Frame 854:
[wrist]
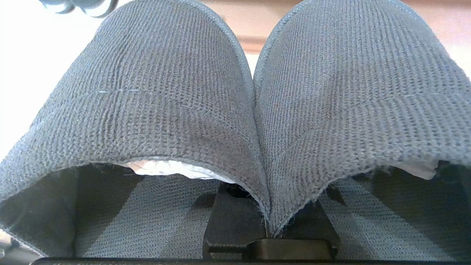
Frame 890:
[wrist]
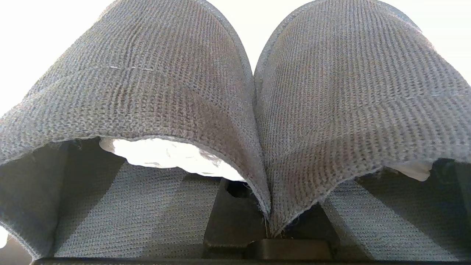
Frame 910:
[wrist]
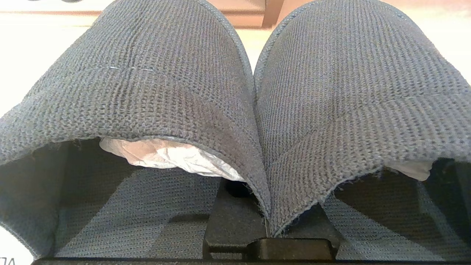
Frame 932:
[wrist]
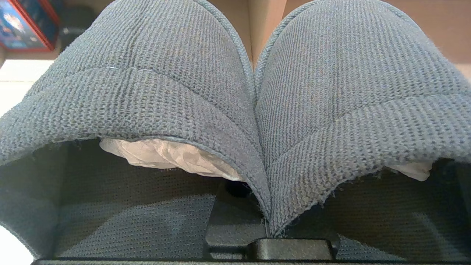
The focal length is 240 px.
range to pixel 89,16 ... 74.8 cm
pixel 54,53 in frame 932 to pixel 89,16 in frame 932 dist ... 16.0 cm
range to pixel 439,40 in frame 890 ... 46.7 cm
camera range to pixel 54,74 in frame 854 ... 58.7 cm
